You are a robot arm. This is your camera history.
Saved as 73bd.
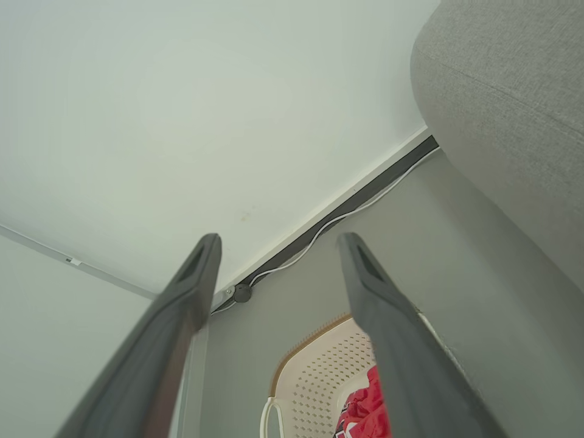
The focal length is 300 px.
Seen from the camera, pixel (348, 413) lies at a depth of sixteen inches.
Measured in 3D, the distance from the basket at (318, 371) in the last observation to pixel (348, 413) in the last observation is four inches.
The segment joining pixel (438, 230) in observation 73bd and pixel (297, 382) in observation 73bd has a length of fourteen inches.
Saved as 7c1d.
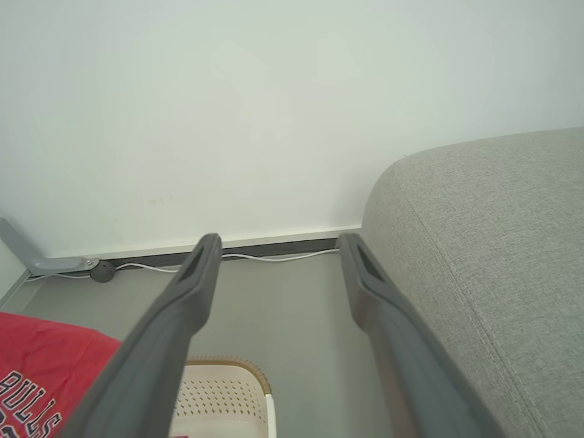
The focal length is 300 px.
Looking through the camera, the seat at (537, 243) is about ten inches away.
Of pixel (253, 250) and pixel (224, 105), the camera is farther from pixel (253, 250).
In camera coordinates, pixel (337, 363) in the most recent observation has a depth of twenty inches.
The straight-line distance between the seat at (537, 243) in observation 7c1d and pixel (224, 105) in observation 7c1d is nineteen inches.
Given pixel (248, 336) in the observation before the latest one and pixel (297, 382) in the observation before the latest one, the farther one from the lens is pixel (248, 336) in the observation before the latest one.
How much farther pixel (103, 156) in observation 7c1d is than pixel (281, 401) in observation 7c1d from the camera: four inches.
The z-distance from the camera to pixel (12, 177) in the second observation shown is twenty-three inches.
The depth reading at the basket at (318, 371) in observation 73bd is twenty inches.
